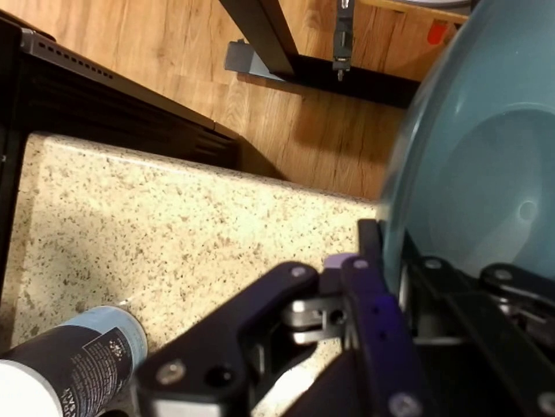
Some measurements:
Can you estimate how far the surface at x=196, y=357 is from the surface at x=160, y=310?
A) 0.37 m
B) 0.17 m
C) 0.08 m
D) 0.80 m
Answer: A
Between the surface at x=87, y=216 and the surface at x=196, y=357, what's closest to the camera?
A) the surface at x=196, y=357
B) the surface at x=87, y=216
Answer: A
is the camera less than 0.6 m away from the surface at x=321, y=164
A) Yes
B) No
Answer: B
